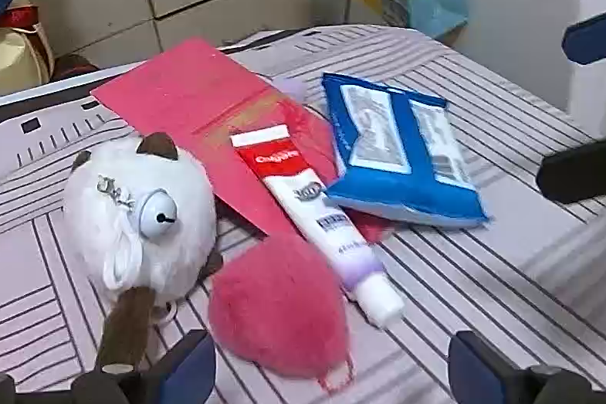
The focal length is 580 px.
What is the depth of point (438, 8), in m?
0.775
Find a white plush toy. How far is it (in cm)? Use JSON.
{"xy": [143, 218], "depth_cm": 22.4}
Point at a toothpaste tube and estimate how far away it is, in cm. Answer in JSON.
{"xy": [321, 225], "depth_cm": 26.7}
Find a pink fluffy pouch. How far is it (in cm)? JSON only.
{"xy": [279, 314], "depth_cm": 21.9}
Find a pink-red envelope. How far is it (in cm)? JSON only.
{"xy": [205, 102], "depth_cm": 32.7}
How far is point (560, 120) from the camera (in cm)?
36.7
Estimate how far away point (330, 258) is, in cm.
25.7
